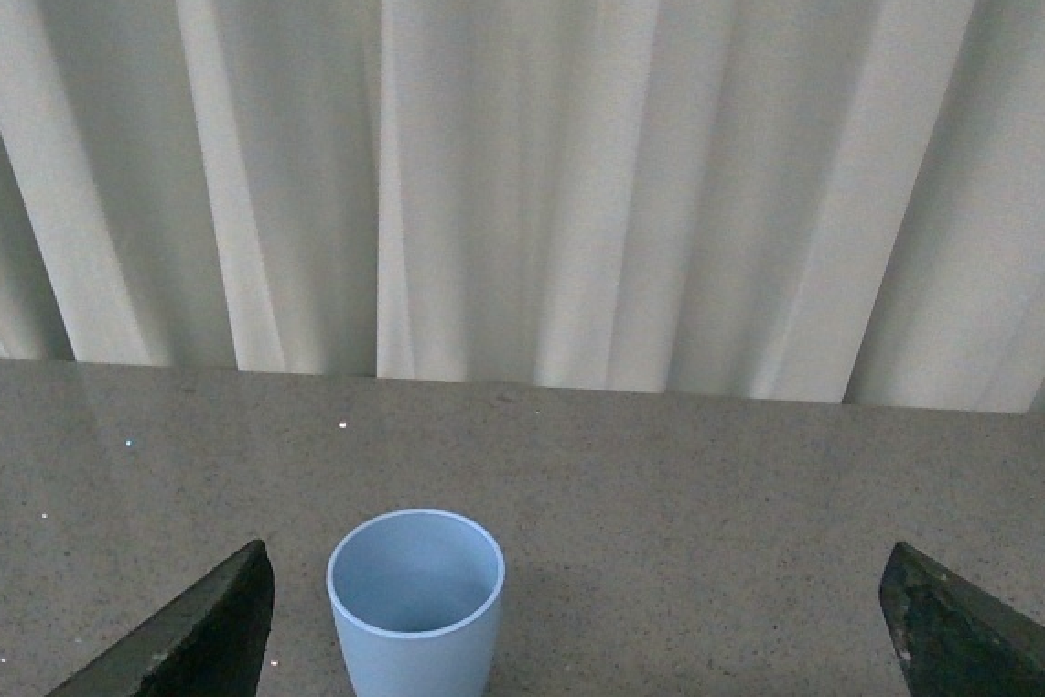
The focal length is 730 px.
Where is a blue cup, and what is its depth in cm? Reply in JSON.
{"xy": [416, 577], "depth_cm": 38.5}
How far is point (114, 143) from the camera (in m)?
0.588
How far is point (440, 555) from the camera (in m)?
0.377
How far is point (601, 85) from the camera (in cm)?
52.7
